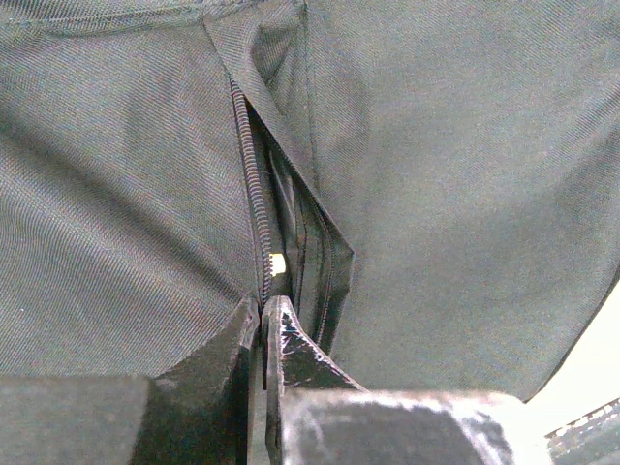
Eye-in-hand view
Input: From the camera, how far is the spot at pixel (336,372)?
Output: 8.4 cm.
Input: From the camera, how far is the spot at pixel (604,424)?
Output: 36.6 cm.
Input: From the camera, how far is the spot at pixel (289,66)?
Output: 20.7 cm.
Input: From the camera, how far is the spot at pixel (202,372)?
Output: 8.1 cm.
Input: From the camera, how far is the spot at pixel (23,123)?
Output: 18.4 cm.
